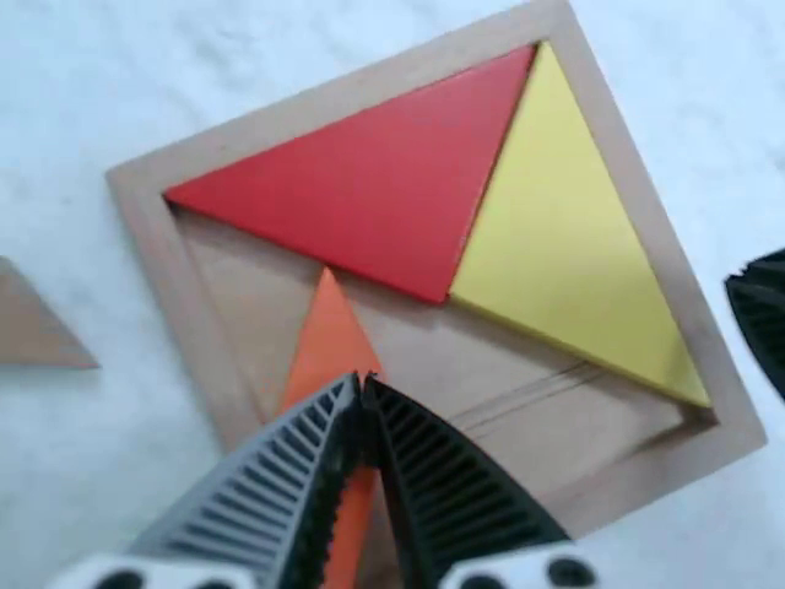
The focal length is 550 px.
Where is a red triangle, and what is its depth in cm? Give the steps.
Position in the image: (374, 195)
Opposite edges: (348, 118), (420, 298)
Apparent span = sqrt((420 - 348)**2 + (298 - 118)**2) = 194 px
True span ~ 4.6 cm
Depth = focal length * true span / apparent span = 550 * 4.6 / 194 = 13.0 cm
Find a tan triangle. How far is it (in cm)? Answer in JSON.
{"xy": [33, 338], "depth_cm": 12.2}
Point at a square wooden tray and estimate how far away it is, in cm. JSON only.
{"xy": [590, 441], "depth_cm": 13.8}
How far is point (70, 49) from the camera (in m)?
0.14
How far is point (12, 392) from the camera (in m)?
0.13
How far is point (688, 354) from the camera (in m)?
0.14
